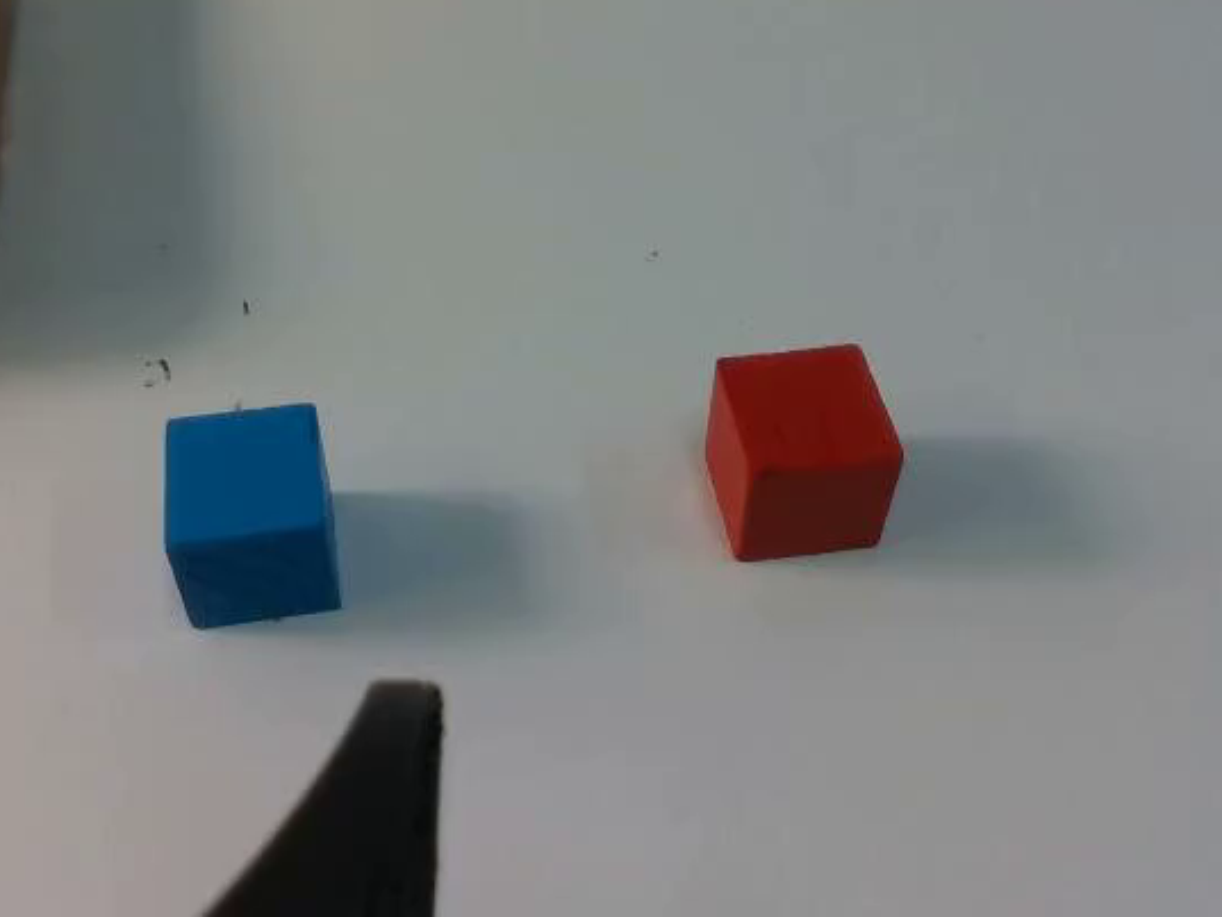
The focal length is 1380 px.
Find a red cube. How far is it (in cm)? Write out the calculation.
Pixel: (802, 451)
Edges: (792, 352), (815, 553)
Apparent size = sqrt((815 - 792)**2 + (553 - 352)**2) = 202 px
True size ~ 6.7 cm
Distance = focal length * true size / apparent size = 1380 * 6.7 / 202 = 45.8 cm
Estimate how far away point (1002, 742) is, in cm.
41.8
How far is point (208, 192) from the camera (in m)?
0.60
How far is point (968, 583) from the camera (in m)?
0.46
